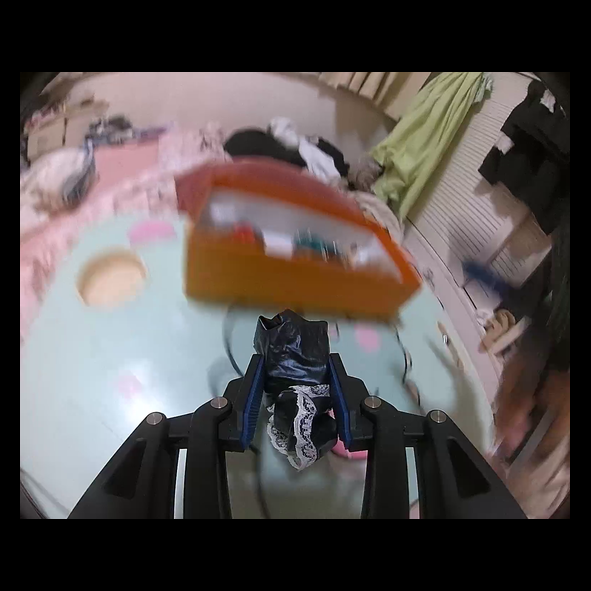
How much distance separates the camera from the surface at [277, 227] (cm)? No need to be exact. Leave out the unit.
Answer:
30
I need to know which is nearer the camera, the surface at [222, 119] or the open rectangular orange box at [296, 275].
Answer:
open rectangular orange box at [296, 275]
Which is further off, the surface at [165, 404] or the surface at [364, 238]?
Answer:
surface at [364, 238]
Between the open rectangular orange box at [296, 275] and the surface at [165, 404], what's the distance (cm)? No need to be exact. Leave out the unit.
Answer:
14
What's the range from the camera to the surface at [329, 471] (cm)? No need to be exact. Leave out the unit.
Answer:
12
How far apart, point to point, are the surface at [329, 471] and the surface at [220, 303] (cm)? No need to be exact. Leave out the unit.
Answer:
17
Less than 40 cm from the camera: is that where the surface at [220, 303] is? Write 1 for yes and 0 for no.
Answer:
1
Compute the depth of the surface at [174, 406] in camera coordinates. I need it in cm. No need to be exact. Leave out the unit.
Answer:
12
